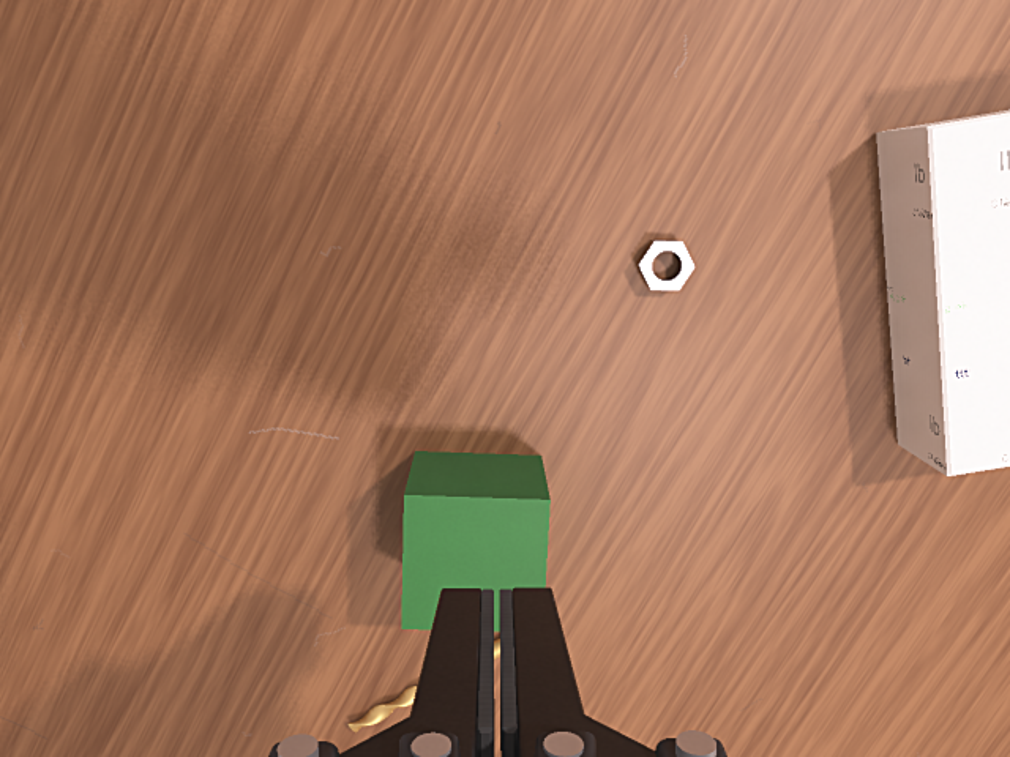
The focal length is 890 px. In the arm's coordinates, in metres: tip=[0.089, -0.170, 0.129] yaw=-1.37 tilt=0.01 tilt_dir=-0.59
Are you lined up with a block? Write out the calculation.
Block: at (472, 529)
Spot straight below the gripper: (492, 450)
Offset right in the picture: about -0.005 m
Offset up in the picture: about -0.009 m
Picture right, in the arm's axes = (cos(yaw), sin(yaw)) = (cos(-1.37), sin(-1.37)) = (0.199, -0.980)
Picture up, in the arm's axes = (-sin(yaw), cos(yaw)) = (0.980, 0.199)
Move = offset right * picture right + offset up * picture up = -0.005 * (0.199, -0.980) + (-0.009) * (0.980, 0.199) = (-0.010, 0.003) m
Target = tip + move = (0.089, -0.170) + (-0.010, 0.003) = (0.079, -0.167) m
Distance to move = sqrt((-0.010)^2 + 0.003^2) = 0.010 m
Lined up (within 0.02 m)? 0.010 < 0.02, so yes
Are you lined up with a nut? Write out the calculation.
Nut: at (679, 272)
Spot straight below the gripper: (492, 450)
Offset right in the picture: about 0.050 m
Offset up in the picture: about 0.052 m
Picture right, in the arm's axes = (cos(yaw), sin(yaw)) = (cos(-1.37), sin(-1.37)) = (0.199, -0.980)
Picture up, in the arm's axes = (-sin(yaw), cos(yaw)) = (0.980, 0.199)
Move = offset right * picture right + offset up * picture up = 0.050 * (0.199, -0.980) + 0.052 * (0.980, 0.199) = (0.061, -0.039) m
Target = tip + move = (0.089, -0.170) + (0.061, -0.039) = (0.150, -0.209) m
Distance to move = sqrt(0.061^2 + (-0.039)^2) = 0.072 m
Lined up (within 0.02 m)? 0.072 >= 0.02, so no
